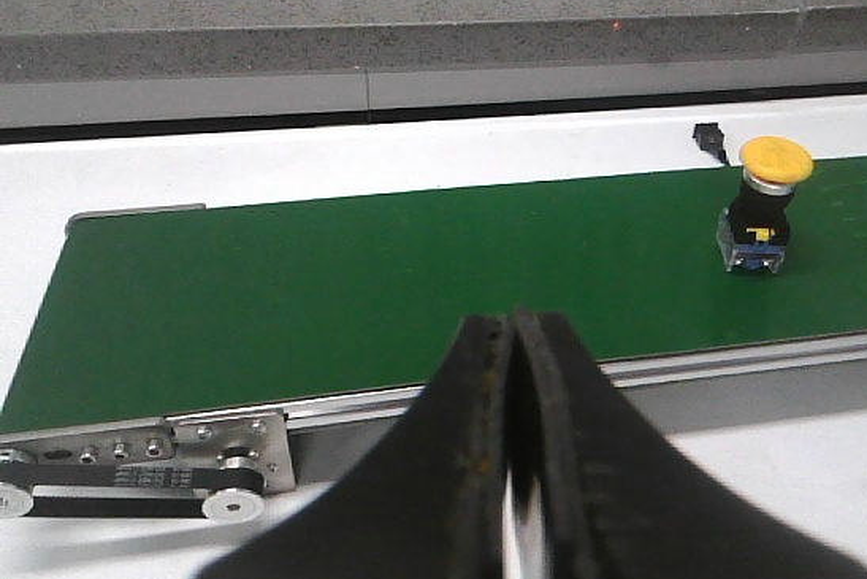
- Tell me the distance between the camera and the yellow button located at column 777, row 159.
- 16.3 in from the camera.
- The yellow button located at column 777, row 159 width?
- Around 1.4 in, I'd say.
